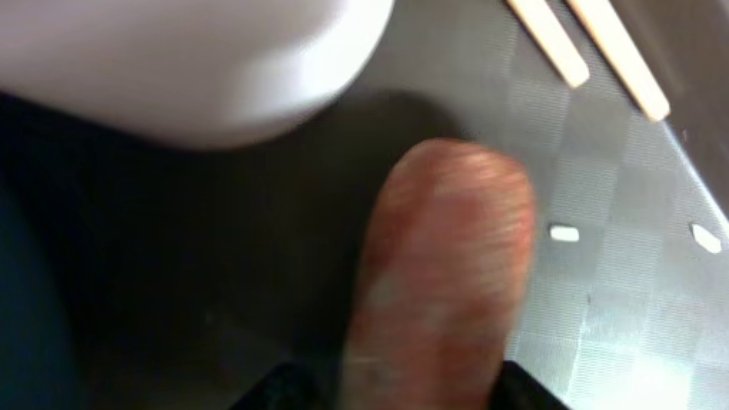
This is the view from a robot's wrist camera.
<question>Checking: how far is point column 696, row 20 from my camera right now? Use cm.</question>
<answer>7.7 centimeters</answer>
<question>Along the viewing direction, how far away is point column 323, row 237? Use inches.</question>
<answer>3.7 inches</answer>
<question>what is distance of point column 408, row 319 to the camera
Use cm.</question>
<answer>7.4 centimeters</answer>
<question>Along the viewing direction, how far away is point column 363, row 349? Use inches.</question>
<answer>3.0 inches</answer>
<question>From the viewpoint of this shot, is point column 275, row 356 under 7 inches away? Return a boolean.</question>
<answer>true</answer>
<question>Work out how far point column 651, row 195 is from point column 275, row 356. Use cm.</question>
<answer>8.3 centimeters</answer>
